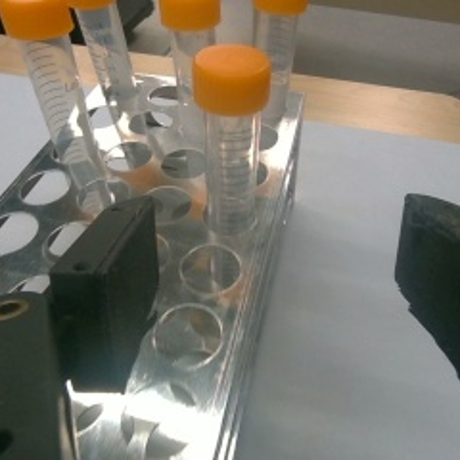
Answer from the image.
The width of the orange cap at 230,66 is 19mm.
